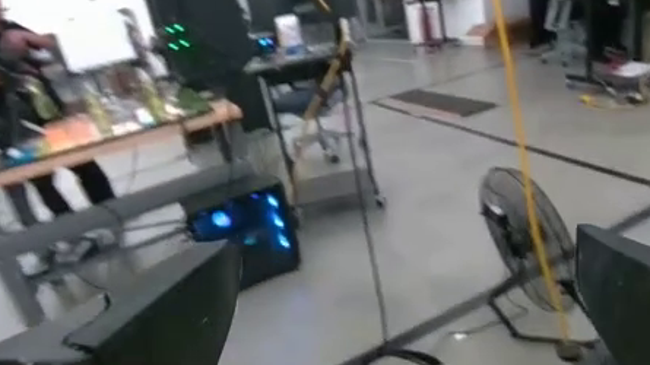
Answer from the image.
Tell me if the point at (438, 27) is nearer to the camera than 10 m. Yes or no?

Yes

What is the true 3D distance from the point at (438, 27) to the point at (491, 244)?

About 5.01 m

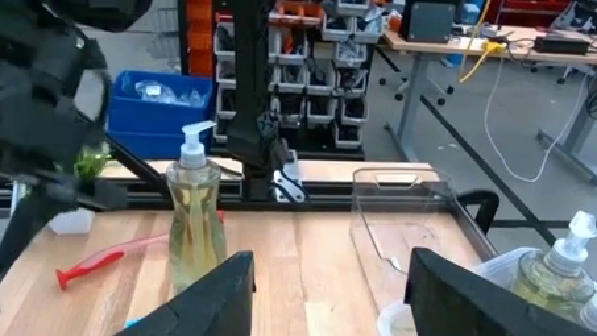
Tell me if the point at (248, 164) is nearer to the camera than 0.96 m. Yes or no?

Yes

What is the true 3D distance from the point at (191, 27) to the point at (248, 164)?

About 2.16 m

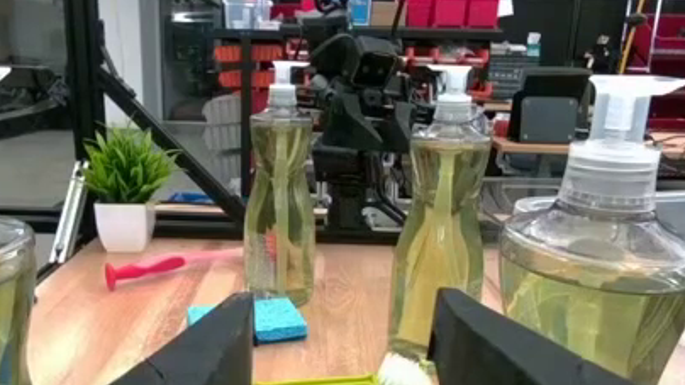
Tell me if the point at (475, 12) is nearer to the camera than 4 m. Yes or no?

Yes

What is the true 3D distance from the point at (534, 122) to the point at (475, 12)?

About 0.52 m

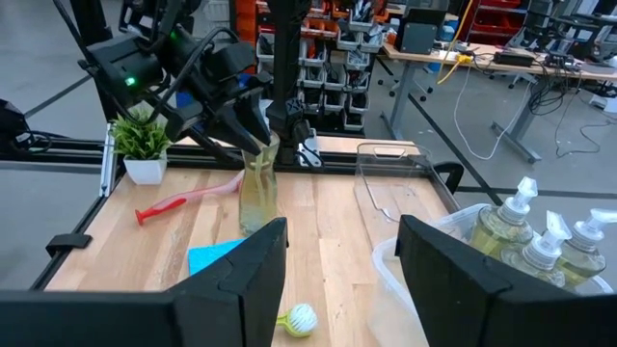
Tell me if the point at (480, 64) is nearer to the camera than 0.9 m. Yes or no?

No

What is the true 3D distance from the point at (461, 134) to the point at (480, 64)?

About 0.93 m

